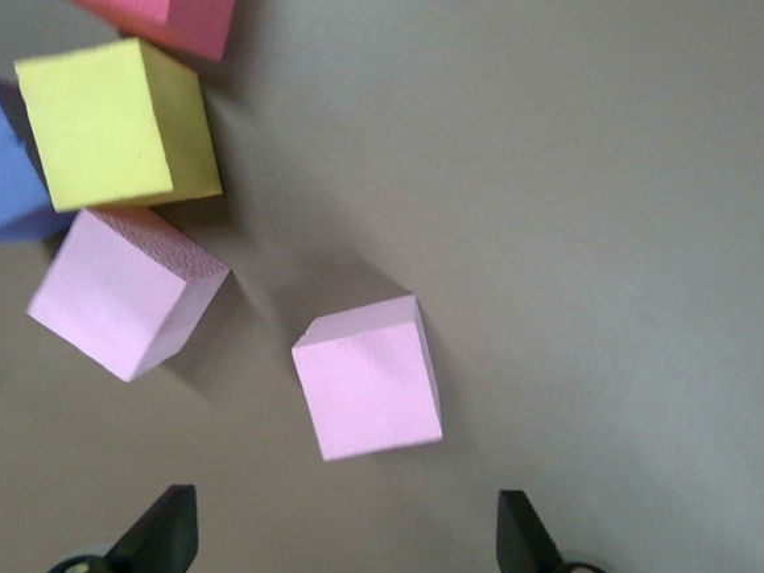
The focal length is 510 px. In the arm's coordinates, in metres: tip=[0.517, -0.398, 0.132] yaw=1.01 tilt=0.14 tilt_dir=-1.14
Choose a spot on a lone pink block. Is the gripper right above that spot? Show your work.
Lone pink block: pixel (367, 379)
Where the gripper would land: (371, 420)
Gap right in the image ≈ -0.001 m
Gap up in the image ≈ 0.021 m
Image right, in the arm's axes = (cos(yaw), sin(yaw)) = (cos(1.01), sin(1.01)) = (0.532, 0.847)
Image up, in the arm's axes = (-sin(yaw), cos(yaw)) = (-0.847, 0.532)
Move = gap right × image right + gap up × image up = -0.001 × (0.532, 0.847) + 0.021 × (-0.847, 0.532) = (-0.018, 0.010) m
New position = tip + move = (0.517, -0.398) + (-0.018, 0.010) = (0.499, -0.388) m
Distance to move = √((-0.018)² + 0.010²) = 0.021 m
Lined up (within 0.02 m)? 0.021 ≥ 0.02, so no
